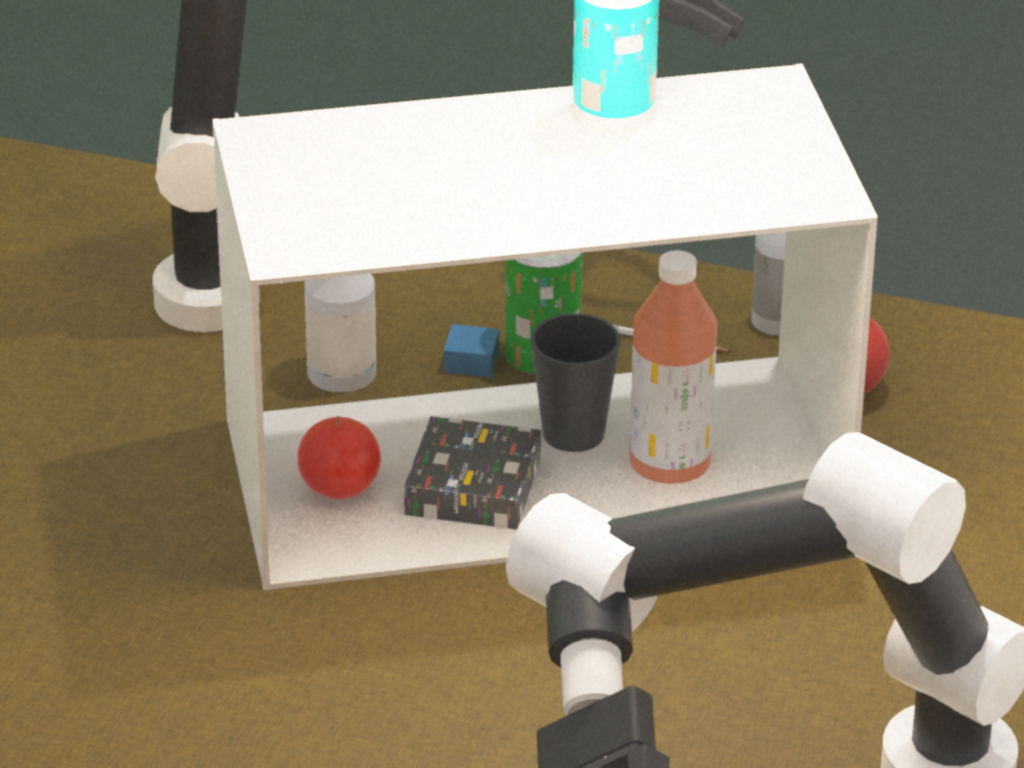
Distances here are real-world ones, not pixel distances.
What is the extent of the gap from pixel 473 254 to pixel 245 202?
0.19 m

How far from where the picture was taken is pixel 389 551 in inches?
118.71

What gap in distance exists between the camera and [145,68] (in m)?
4.88

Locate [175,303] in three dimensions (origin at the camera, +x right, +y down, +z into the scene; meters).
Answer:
(-0.296, -0.071, 3.258)

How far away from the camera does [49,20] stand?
4.97m

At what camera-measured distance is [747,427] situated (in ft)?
10.36

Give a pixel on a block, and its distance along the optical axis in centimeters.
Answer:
(471, 350), 321.3 centimeters

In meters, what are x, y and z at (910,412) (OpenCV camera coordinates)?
(0.343, 0.024, 3.184)

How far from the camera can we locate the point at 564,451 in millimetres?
3127

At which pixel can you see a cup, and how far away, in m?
(574,378), 3.069 m

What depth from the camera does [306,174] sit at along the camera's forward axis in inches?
115.21

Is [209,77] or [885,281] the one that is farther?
[885,281]

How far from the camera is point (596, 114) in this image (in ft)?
9.74

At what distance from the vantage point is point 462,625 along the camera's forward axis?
294.7cm

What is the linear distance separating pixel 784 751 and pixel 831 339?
1.276 feet

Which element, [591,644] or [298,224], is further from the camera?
[298,224]

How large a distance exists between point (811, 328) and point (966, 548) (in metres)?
0.23

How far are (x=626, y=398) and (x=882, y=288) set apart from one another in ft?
4.38

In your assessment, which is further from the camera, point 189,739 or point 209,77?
point 209,77
